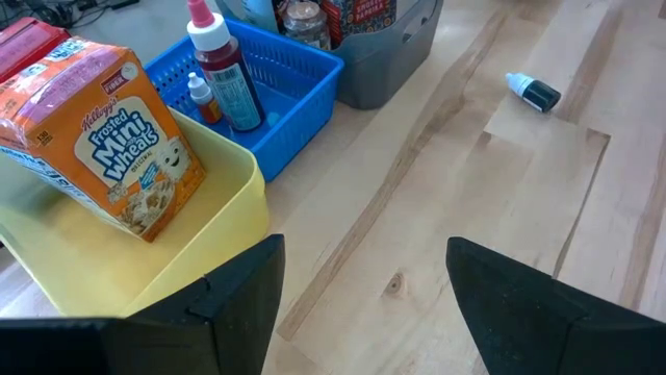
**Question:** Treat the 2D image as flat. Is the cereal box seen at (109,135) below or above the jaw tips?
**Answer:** above

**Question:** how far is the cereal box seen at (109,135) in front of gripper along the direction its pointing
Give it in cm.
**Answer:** 9.6

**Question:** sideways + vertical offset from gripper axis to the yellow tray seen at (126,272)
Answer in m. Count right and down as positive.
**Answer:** -0.164, 0.085

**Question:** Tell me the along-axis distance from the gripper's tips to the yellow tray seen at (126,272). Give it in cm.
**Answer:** 11.2

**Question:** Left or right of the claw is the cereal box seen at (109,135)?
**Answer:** left

